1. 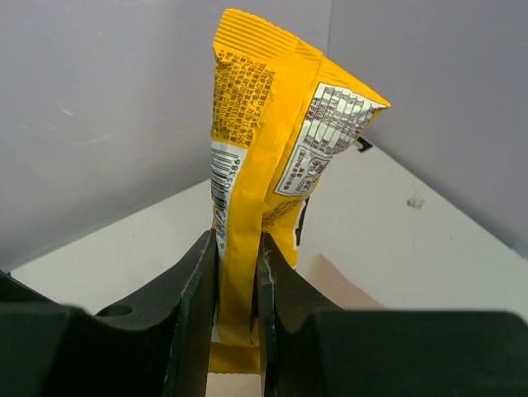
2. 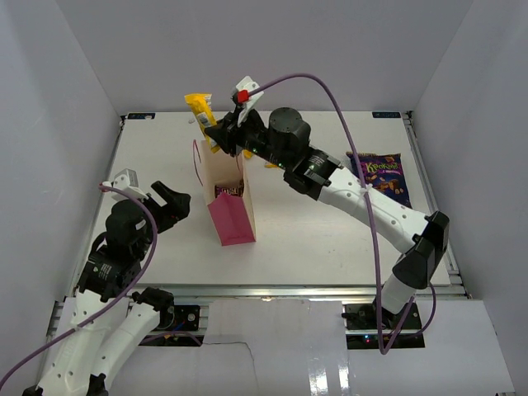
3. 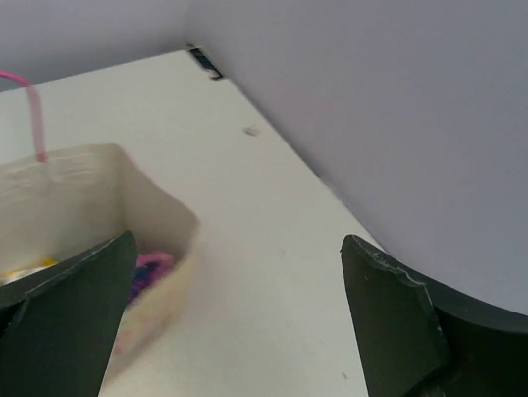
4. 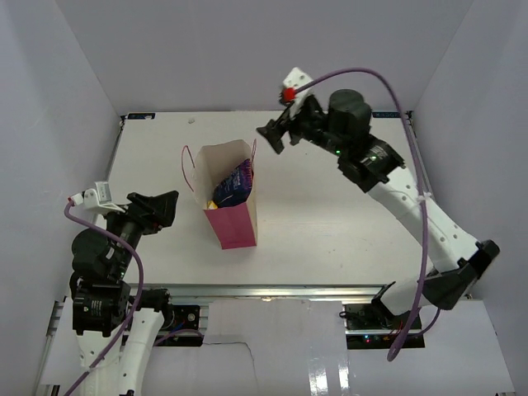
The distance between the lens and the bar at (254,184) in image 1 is 5 inches.
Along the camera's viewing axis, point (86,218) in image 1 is 27 inches out.
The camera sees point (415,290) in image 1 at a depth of 23 inches.
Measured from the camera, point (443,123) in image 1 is 25 inches away.
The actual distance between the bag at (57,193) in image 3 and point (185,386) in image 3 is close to 12 inches.
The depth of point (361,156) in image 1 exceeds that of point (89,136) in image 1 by 7 inches.
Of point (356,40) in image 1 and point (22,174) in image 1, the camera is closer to point (22,174) in image 1.
